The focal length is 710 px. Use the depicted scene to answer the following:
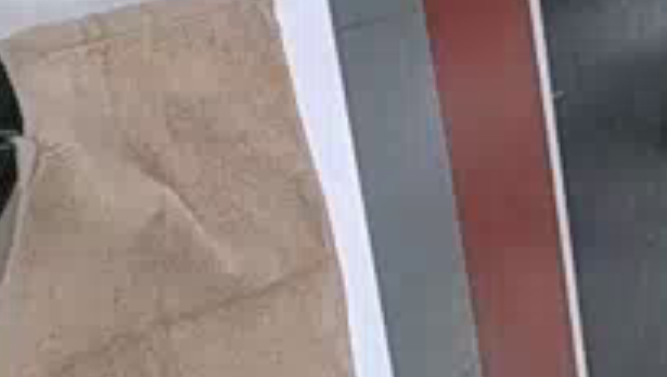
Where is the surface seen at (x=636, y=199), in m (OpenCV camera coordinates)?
(1.625, 0.052, 4.022)

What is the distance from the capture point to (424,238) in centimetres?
221.6

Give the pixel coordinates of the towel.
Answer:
[170,274]

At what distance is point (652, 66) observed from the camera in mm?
4332

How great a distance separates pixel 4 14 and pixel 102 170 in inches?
3.53

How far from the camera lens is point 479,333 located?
2513mm

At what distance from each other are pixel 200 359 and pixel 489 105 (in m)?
2.301

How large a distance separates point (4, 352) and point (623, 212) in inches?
153.17

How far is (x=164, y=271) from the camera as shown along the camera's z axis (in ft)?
1.241

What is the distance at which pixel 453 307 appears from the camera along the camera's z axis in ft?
7.773

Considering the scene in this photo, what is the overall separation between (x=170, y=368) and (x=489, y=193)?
2.283m

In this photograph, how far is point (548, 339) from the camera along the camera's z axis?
118.51 inches

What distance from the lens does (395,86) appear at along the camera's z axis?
2076 mm

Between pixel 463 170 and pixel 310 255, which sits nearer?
pixel 310 255

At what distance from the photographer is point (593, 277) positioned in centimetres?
347.0

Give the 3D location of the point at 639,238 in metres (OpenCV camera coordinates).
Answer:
(1.647, 0.264, 4.050)

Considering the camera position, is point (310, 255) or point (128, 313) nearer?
point (128, 313)

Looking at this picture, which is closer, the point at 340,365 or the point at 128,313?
the point at 128,313
